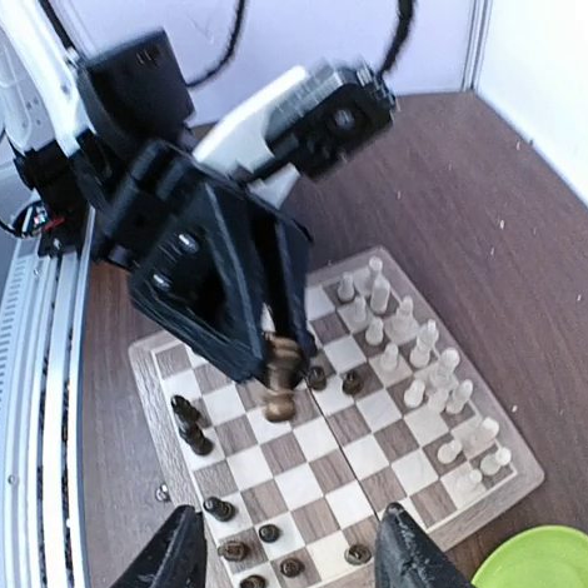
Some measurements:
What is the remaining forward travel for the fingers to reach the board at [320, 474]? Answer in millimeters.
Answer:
169 mm.
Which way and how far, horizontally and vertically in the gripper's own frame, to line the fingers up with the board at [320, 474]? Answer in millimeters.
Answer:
To line the gripper up with the board at [320, 474] in its own frame, it should move 29 mm to the right and 167 mm down.
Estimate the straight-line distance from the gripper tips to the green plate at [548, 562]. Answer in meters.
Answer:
My estimate: 0.323 m.
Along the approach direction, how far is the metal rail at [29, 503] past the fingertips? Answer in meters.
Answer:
About 0.155 m.
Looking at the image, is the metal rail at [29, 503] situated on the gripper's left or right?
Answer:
Left.
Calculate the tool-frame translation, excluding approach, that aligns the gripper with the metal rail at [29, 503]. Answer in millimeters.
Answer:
The gripper should go 244 mm to the left and 224 mm down.
